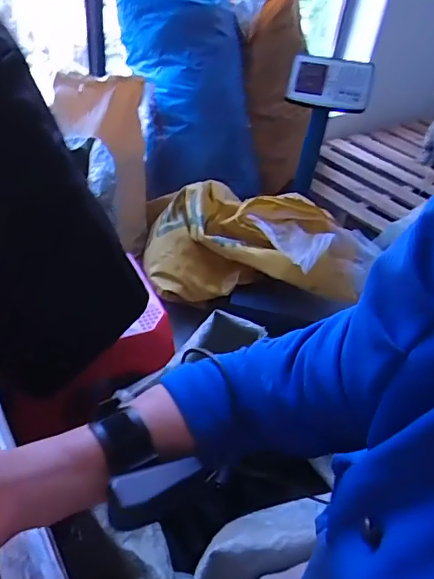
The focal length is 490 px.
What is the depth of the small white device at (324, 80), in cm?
154.3
